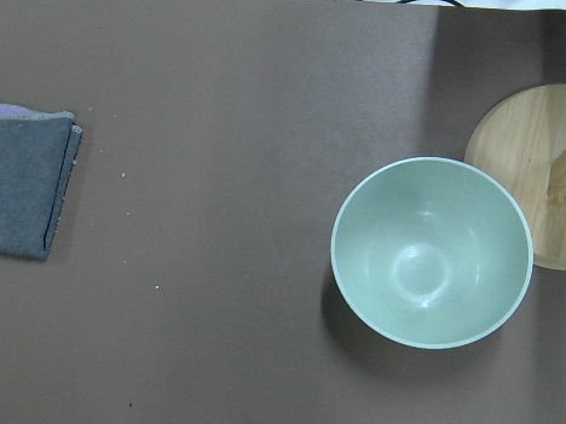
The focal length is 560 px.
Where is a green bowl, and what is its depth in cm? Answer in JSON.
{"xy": [431, 240], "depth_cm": 42.7}
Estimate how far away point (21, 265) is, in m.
0.46
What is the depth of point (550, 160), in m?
0.43
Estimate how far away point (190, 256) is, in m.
0.45
